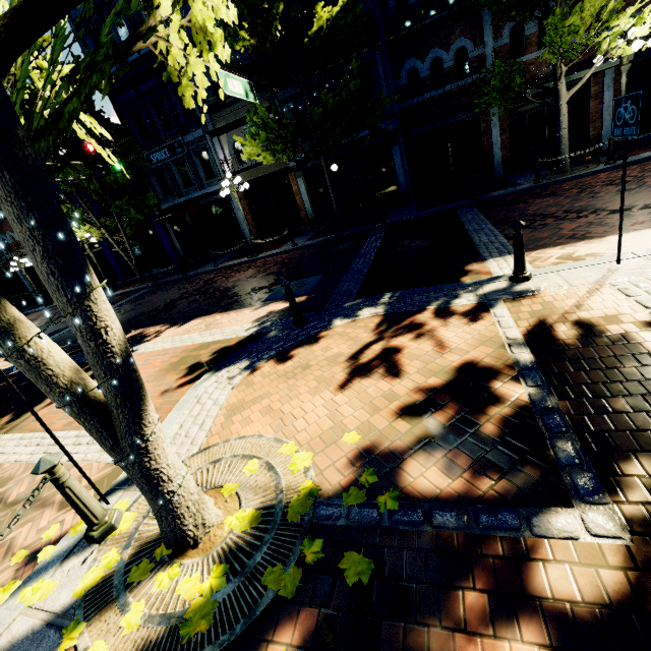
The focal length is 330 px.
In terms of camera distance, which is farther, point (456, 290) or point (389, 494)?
point (456, 290)

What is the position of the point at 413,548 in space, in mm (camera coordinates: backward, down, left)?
(-2020, 1385, -546)

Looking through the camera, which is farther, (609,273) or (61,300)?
(609,273)

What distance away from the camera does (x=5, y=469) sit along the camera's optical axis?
15.1 ft

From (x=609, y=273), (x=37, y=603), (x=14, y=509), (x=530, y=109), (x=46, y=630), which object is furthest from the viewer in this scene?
(x=530, y=109)

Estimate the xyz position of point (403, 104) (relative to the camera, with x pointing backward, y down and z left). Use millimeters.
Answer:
(-14656, -9962, -3504)

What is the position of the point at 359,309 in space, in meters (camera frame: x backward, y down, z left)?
(-5.95, -0.29, -0.62)

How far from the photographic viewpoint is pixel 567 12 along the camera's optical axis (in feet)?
28.6

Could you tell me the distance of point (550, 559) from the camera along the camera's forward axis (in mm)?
1772

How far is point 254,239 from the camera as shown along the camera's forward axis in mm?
15125

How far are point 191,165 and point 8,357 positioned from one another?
1970cm

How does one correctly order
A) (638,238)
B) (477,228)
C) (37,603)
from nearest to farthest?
(37,603), (638,238), (477,228)

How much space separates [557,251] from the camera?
227 inches

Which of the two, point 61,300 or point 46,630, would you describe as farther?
point 46,630

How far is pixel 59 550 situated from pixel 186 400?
214cm

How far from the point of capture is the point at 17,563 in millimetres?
3004

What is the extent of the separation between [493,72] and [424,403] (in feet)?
44.9

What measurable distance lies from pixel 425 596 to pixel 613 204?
8.95 metres

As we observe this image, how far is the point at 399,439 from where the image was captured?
9.25 ft

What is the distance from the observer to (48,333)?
13789 millimetres

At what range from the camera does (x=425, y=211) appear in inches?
501

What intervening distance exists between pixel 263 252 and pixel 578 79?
576 inches

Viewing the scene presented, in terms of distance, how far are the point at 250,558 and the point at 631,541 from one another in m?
2.23
